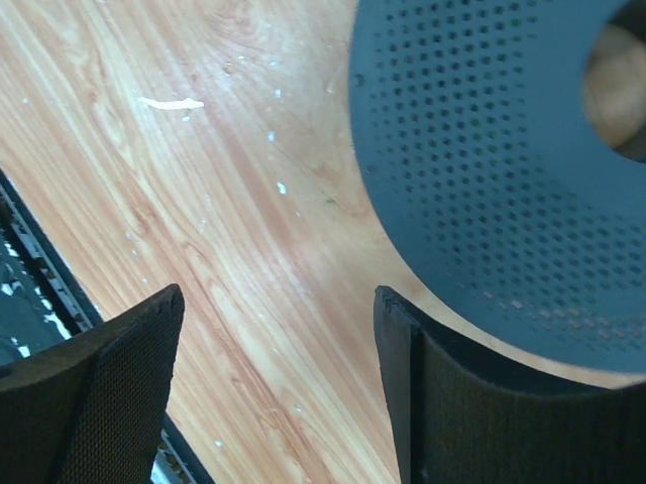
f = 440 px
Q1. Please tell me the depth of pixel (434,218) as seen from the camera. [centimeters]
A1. 15.1 cm

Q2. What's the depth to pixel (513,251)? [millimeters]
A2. 151 mm

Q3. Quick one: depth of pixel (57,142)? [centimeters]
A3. 23.1 cm

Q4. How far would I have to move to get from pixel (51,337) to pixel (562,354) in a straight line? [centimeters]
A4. 27.7 cm

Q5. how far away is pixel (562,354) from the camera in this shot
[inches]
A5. 6.2 in

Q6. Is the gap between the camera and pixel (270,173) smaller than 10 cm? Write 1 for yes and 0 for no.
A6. 0

